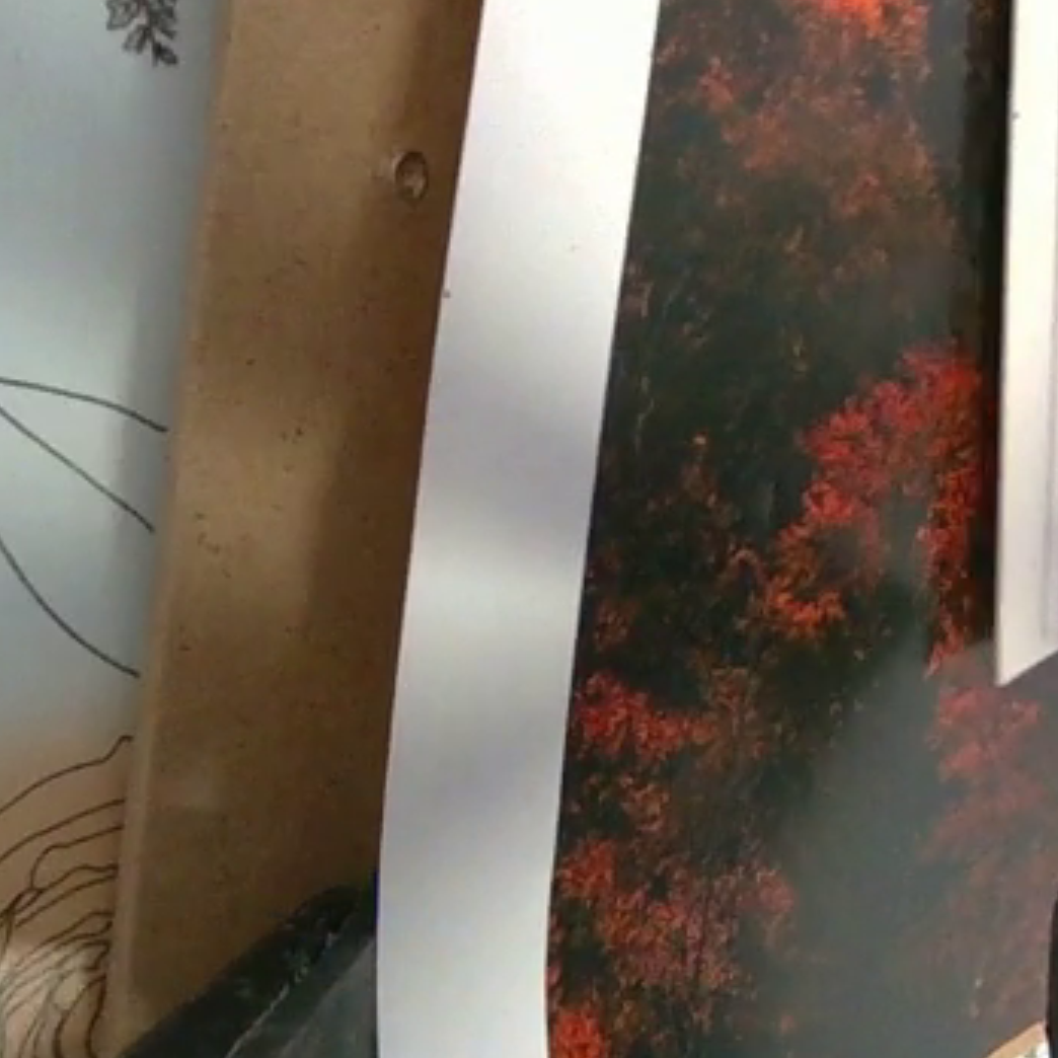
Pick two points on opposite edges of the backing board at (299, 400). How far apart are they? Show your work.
Physical span ≈ 1.7 cm
Endpoints: (179, 385), (423, 417)
Span in the image = √((423 - 179)² + (417 - 385)²) = 246 px
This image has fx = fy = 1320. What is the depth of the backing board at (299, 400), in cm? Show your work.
Depth = focal length · physical span / span in the image = 1320 · 1.7 / 246 = 9.1 cm
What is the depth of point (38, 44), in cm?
7.4
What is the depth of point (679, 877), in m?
0.12
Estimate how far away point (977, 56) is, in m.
0.13
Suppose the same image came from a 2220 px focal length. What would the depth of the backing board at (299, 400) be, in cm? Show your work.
Depth = focal length · physical span / span in the image = 2220 · 1.7 / 246 = 15.3 cm
